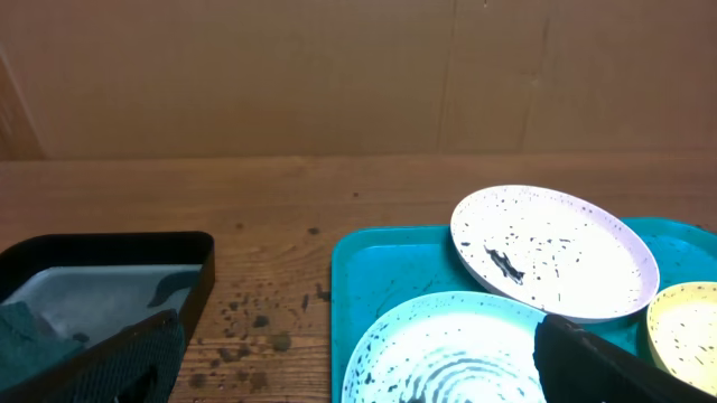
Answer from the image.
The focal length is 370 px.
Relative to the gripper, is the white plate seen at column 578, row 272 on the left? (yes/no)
No
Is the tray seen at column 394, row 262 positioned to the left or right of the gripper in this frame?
right
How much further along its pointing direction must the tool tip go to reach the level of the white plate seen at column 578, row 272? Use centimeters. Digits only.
21
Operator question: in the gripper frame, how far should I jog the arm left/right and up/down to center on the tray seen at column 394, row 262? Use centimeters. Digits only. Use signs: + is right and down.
4, 14
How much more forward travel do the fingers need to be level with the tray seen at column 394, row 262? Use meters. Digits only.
0.23
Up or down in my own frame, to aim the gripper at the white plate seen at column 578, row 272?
down
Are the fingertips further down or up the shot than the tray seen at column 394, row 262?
Down
